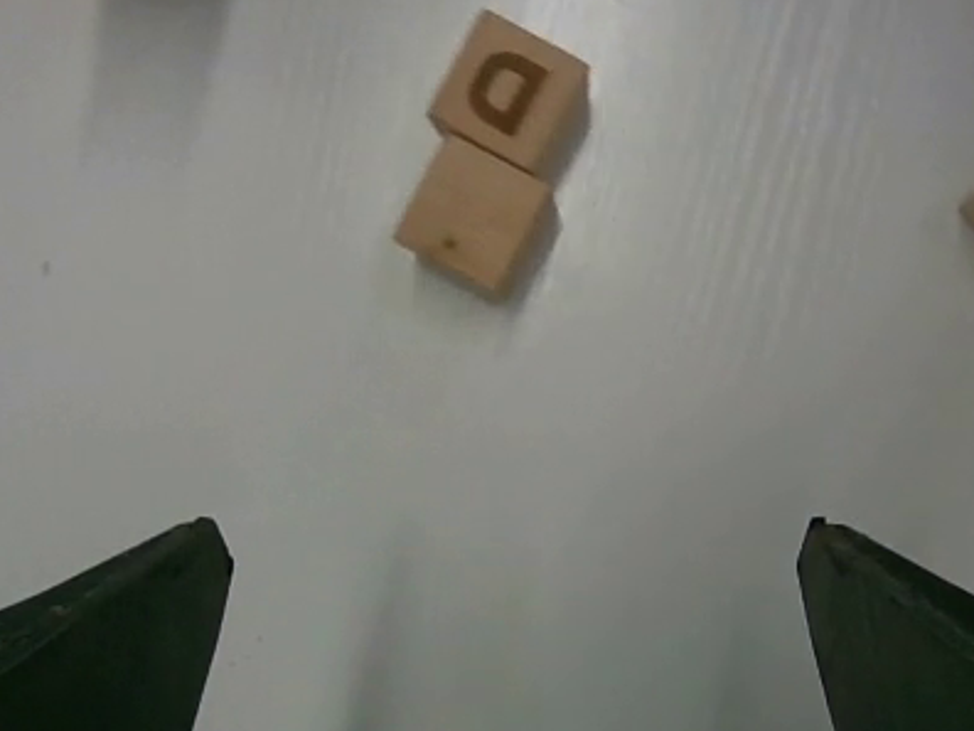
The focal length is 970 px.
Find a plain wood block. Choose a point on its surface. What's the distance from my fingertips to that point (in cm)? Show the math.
Where the fingertips would meet: pixel (508, 549), depth ≈ 14.9 cm
Plain wood block: pixel (475, 212), depth ≈ 23.4 cm
Ahead = object depth − fingertip depth = 23.4 − 14.9 = 8.5 cm
Right of the fingertips ≈ -1.2 cm
Down from the fingertips ≈ -7.1 cm
Distance = √(ahead² + right² + down²) = √(8.5² + (-1.2)² + (-7.1)²) = 11.1 cm
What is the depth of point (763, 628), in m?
0.264
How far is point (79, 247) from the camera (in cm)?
26.7
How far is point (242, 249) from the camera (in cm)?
26.5
